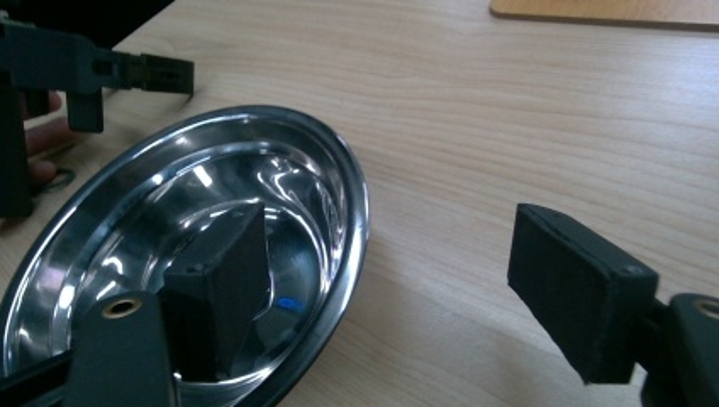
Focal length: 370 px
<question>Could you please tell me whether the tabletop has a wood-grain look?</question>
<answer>Yes, it does.</answer>
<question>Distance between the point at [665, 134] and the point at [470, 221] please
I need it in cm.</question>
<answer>Around 9.2 cm.</answer>
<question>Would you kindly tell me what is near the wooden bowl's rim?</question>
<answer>The bowl is actually shiny metal, not wooden.</answer>
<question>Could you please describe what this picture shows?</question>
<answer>A gripper's two dark jaws are open above a light wood-grain table, with one jaw over a shiny metal bowl holding a small blue object, and part of another dark device and some fingers visible at the left.</answer>
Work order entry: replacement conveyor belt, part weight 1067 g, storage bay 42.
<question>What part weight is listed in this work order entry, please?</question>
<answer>The listed part weight is 1067 g.</answer>
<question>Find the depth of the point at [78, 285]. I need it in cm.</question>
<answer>Around 16.1 cm.</answer>
